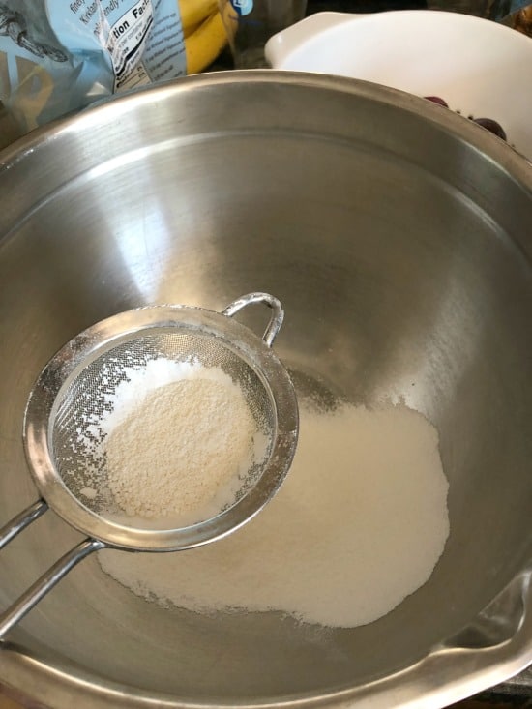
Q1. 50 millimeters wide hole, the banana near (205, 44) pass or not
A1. yes

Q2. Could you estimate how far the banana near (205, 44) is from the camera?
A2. Somewhere near 114.3 centimeters.

